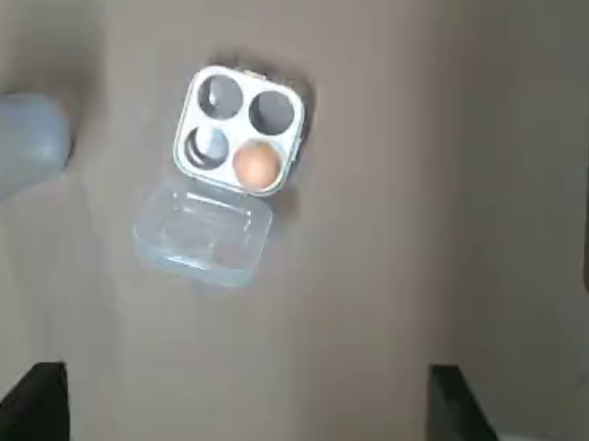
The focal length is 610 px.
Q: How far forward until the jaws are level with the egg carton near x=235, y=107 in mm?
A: 405mm.
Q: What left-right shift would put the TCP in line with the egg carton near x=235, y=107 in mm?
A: Left: 43mm.
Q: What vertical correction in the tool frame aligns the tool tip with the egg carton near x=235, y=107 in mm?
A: Up: 61mm.
